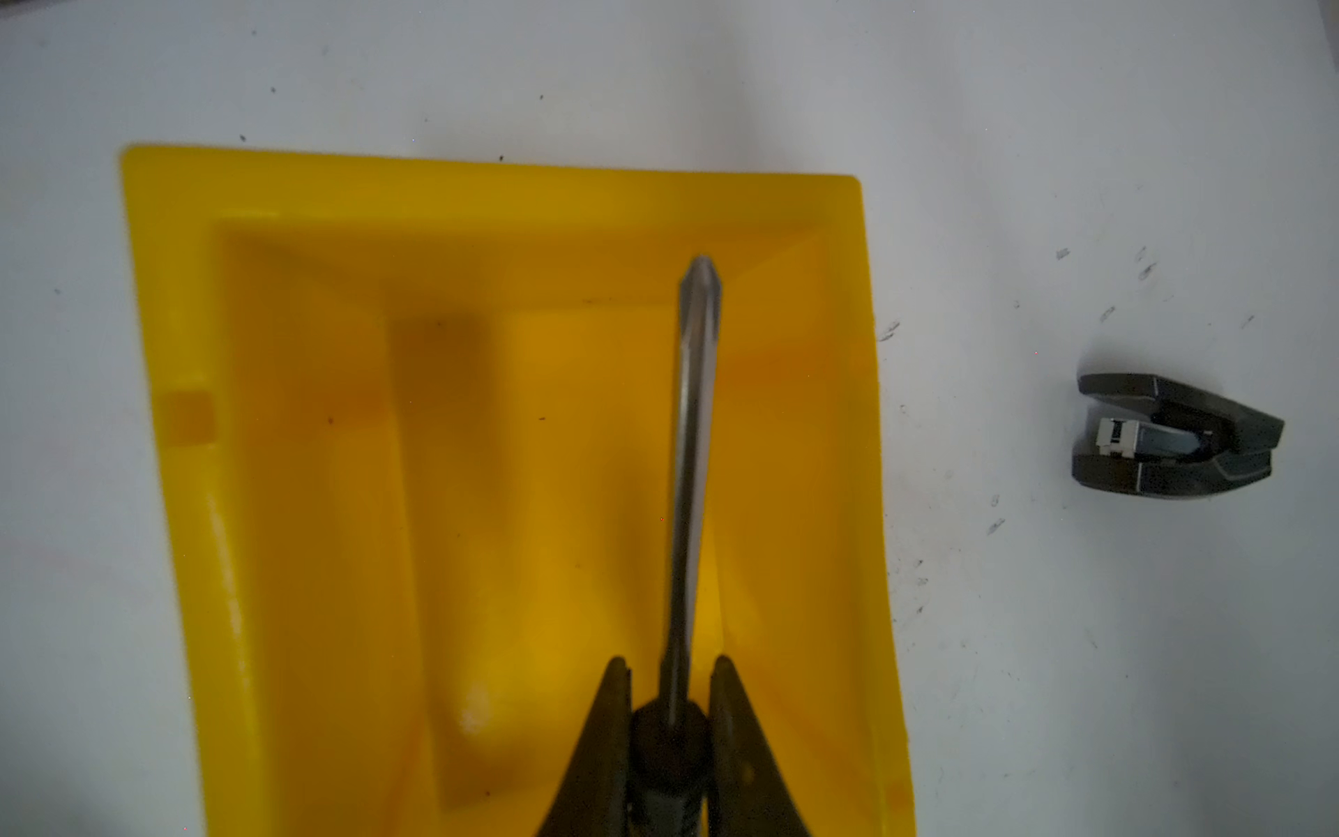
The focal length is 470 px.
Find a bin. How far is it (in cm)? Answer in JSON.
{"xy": [169, 304], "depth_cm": 6.3}
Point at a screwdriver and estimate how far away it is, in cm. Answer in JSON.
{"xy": [692, 449], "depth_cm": 6.6}
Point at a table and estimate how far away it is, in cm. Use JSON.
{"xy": [1086, 146], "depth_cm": 22.8}
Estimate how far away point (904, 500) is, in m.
0.198
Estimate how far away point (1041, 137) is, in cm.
21.9
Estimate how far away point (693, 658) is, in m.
0.168
